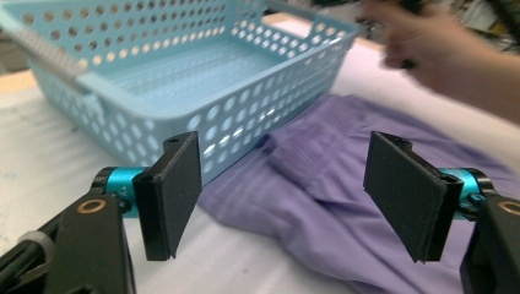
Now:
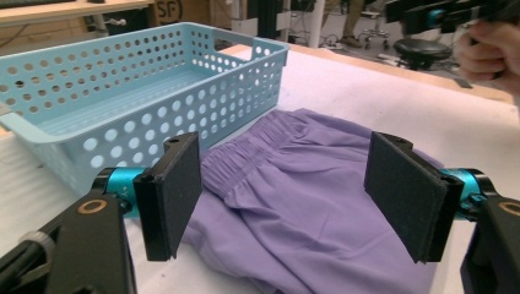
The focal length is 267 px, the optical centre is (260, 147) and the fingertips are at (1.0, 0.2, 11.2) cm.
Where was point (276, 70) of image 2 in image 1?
[339, 54]
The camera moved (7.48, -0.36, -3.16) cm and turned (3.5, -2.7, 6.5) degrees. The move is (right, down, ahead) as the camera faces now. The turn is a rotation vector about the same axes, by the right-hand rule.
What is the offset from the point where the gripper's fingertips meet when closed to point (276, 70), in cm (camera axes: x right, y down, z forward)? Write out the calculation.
Match in image 1: (339, 54)
Lens distortion: small
Without the rotation = (339, 54) rotated by (-3.5, 2.7, -6.5) degrees = (341, 62)
Shift in x = 341 - 276 = 65 px
Pixels from centre = 341 - 260 = 81 px
Depth = (focal length * move right - pixels from centre * move ahead) / shift = (267 * 7.48 - 81 * (-3.16)) / 65 = (1997.16 - (-255.96)) / 65 = 2253.12 / 65 = 34.7 cm
Right of the camera = (x - centre x) * depth / focal length = (276 - 260) * 34.7 / 267 = 2.1 cm
Down from the camera = (y - centre y) * depth / focal length = (70 - 147) * 34.7 / 267 = -10.0 cm
Offset = (right, down, depth) - fingertips = (2.1, -10.0, 34.7) - (1.0, 0.2, 11.2) = (1.1, -10.2, 23.5) cm
Between the fingers? no
